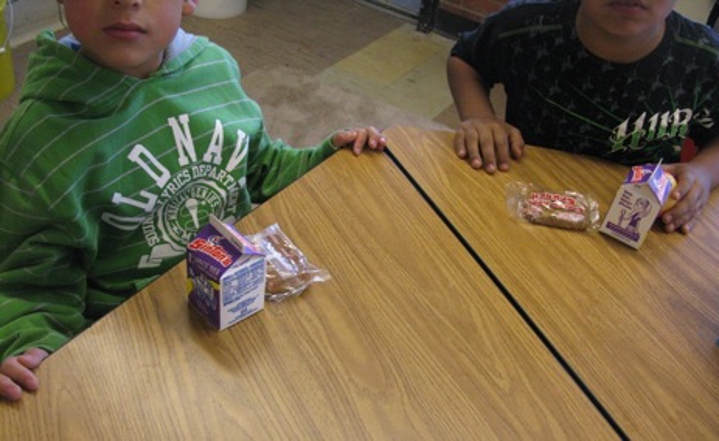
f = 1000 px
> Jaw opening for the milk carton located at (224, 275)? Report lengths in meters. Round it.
0.08 meters
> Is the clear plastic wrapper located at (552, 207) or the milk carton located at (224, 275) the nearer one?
The milk carton
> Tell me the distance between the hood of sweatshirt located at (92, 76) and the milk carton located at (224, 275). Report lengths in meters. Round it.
0.30 meters
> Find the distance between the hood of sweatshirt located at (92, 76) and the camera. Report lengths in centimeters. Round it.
112 centimeters
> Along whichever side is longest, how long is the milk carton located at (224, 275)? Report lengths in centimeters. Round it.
11 centimeters
